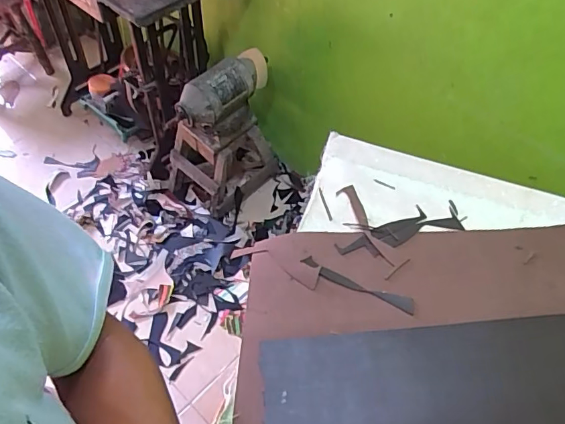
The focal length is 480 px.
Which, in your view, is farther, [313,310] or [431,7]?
[431,7]

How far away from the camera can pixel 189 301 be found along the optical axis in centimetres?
148.4

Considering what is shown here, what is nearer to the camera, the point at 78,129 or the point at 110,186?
the point at 110,186

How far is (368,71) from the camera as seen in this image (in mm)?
1394

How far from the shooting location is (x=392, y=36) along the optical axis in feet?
4.077

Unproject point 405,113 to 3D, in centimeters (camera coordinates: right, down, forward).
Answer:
(33.6, -27.1, 133.8)

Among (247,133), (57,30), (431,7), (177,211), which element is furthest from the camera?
(57,30)

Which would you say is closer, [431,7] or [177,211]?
[431,7]

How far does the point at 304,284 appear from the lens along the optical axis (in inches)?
27.22

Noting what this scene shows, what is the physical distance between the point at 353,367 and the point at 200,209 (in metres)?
1.191

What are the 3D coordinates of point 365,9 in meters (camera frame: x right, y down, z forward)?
(0.212, -0.516, 1.242)

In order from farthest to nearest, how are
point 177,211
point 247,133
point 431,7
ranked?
point 177,211
point 247,133
point 431,7

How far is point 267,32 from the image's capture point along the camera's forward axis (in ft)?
4.968

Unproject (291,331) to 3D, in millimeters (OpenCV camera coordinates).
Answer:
(11, 158, 643)

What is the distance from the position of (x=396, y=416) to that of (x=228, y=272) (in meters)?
1.005

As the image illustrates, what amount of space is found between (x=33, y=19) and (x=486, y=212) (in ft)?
6.747

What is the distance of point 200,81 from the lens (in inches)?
50.92

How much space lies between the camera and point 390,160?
838mm

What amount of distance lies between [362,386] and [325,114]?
1127mm

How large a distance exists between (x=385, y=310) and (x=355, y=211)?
0.577 ft

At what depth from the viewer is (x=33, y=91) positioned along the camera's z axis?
2107 millimetres

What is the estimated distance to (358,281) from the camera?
27.38 inches

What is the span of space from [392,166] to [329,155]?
108 millimetres
